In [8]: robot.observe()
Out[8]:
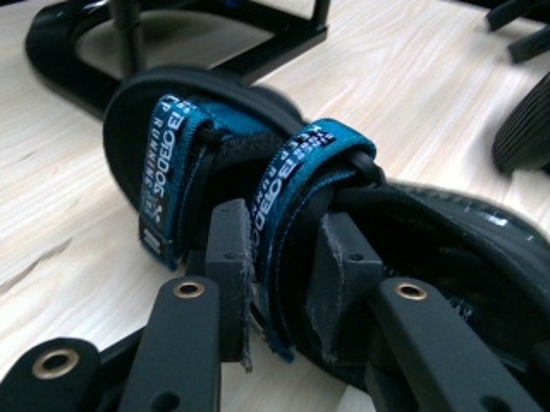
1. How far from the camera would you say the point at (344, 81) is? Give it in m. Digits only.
0.352
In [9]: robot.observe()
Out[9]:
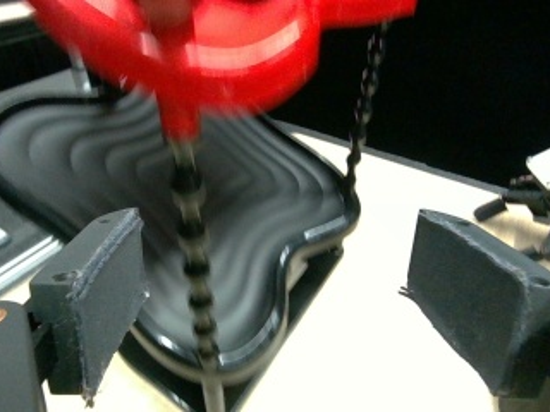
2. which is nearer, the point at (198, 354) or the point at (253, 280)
point at (198, 354)
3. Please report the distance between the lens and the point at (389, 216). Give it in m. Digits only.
0.575
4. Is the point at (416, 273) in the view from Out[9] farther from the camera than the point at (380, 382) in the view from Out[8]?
yes
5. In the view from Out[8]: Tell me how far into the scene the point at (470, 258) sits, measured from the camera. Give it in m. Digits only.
0.093
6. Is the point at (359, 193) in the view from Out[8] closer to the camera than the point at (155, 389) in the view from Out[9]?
yes
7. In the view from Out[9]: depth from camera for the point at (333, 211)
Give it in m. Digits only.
0.410
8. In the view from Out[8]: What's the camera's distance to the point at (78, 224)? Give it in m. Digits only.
0.206
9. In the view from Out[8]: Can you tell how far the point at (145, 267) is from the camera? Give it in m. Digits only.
0.193
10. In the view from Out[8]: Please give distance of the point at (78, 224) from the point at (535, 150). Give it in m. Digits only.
0.280
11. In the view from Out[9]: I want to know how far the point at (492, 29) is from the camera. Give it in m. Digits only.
0.628
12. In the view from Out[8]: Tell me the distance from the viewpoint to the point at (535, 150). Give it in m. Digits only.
0.243
